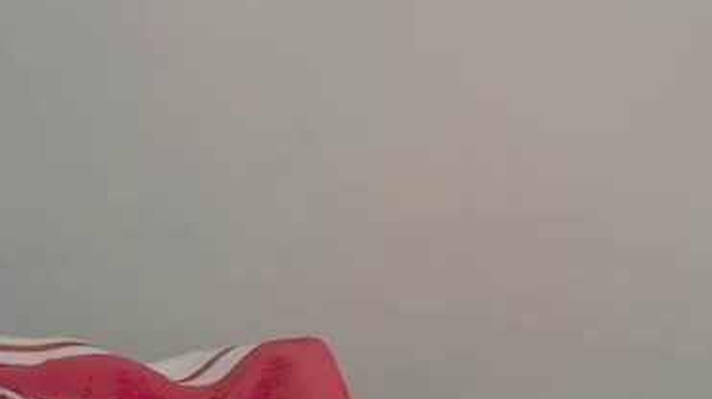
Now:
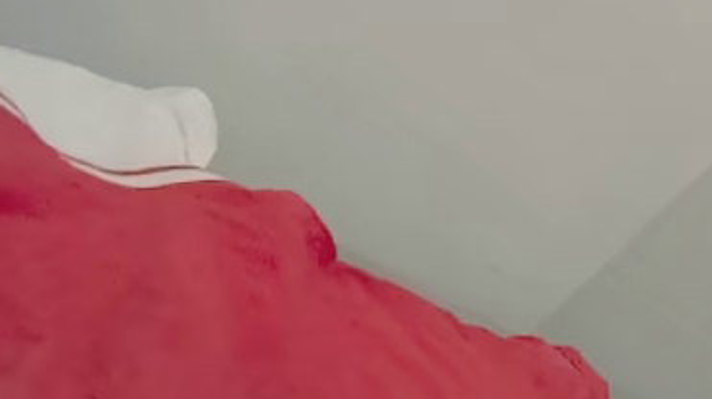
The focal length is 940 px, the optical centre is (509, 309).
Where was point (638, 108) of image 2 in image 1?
out of view
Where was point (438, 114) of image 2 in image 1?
out of view
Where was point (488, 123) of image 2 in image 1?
out of view
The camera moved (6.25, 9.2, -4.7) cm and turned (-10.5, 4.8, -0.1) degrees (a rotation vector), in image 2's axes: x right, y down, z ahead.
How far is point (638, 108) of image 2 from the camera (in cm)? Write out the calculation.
Same point in image 1: out of view, so can't triangulate
Depth by eye ≈ 78.8 cm
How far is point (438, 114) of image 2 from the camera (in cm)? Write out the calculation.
Same point in image 1: out of view, so can't triangulate
Depth by eye ≈ 72.2 cm
